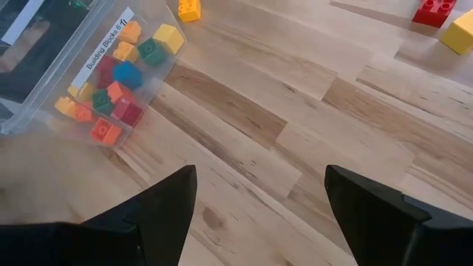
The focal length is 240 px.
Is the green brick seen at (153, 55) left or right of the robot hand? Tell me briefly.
left
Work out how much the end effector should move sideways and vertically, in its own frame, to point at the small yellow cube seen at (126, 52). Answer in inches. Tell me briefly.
It's 6.4 inches to the left and 1.7 inches up.
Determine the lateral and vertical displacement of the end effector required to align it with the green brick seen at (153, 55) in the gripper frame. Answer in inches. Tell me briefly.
Go 5.4 inches to the left and 1.6 inches up.
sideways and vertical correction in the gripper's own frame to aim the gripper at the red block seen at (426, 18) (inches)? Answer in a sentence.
It's 8.3 inches to the right and 3.3 inches up in the gripper's frame.
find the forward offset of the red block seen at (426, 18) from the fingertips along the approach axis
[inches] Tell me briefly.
Roughly 8.7 inches ahead of the tips.
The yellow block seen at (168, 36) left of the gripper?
yes
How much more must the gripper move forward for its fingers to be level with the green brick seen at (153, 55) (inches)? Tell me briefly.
I'd say 10.6 inches.
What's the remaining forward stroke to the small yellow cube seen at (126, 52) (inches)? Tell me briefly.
9.2 inches.
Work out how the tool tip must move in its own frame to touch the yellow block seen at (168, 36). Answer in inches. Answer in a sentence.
Go 4.7 inches to the left, 2.6 inches up and 11.3 inches forward.
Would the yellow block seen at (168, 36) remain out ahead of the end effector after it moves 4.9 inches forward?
yes
